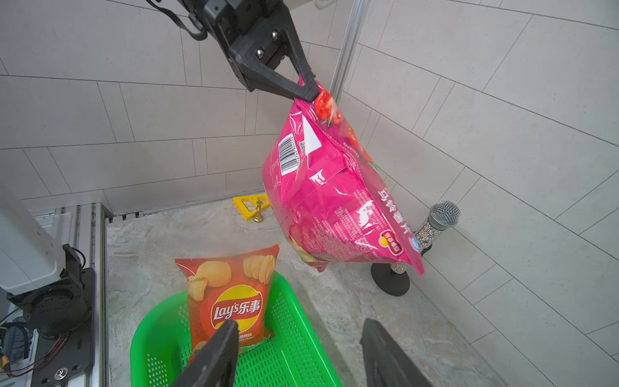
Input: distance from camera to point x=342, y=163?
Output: It's roughly 7.5 inches from the lens.
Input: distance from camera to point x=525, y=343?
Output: It's roughly 18.6 inches from the lens.
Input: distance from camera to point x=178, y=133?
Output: It's roughly 24.2 inches from the lens.
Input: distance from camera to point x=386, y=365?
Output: It's roughly 2.8 inches from the lens.
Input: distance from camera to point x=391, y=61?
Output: It's roughly 23.8 inches from the lens.
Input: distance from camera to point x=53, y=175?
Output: It's roughly 20.8 inches from the lens.
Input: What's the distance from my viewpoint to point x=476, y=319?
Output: Looks like 21.2 inches.
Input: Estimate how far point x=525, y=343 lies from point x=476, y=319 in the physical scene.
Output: roughly 3.4 inches
